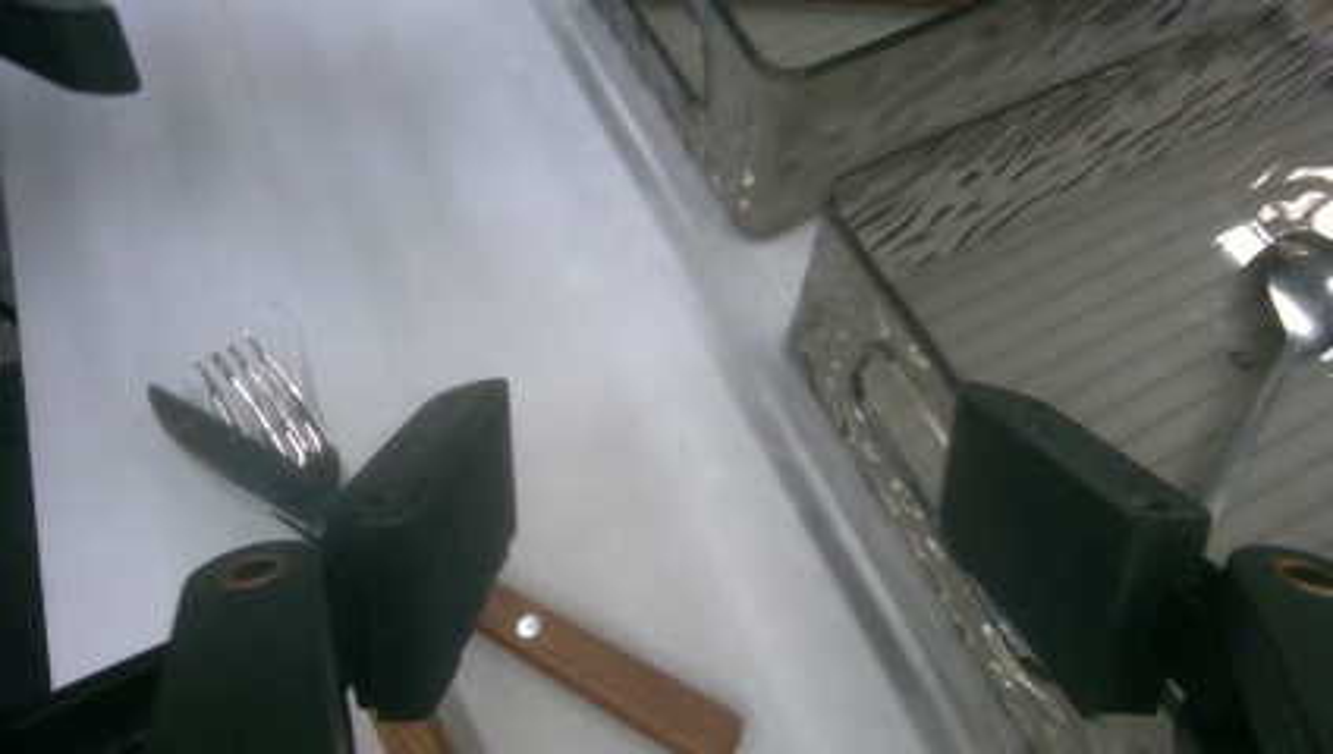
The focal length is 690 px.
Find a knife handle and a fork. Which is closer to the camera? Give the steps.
Knife handle: at (614, 683), depth ≈ 17.9 cm
Fork: at (259, 394), depth ≈ 22.2 cm
Comparison: 17.9 < 22.2
Answer: knife handle
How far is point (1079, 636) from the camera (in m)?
0.07
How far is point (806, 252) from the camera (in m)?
0.24
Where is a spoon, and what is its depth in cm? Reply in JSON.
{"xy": [1296, 315], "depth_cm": 22.5}
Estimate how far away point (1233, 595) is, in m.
0.06
